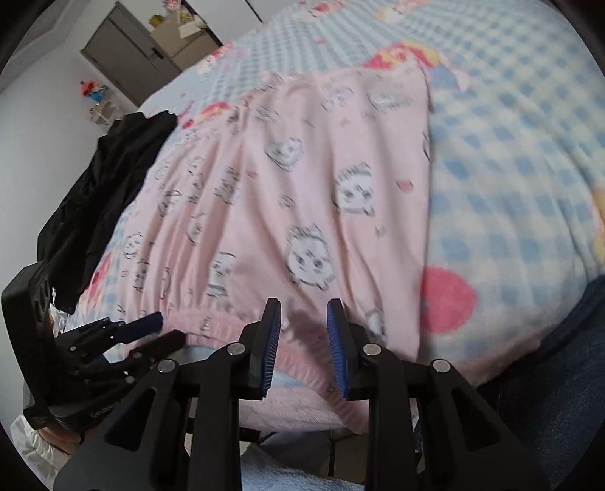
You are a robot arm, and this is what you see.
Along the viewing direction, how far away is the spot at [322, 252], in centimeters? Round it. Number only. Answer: 14
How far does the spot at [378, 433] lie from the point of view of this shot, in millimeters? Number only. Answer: 44
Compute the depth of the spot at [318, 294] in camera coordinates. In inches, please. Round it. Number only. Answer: 5
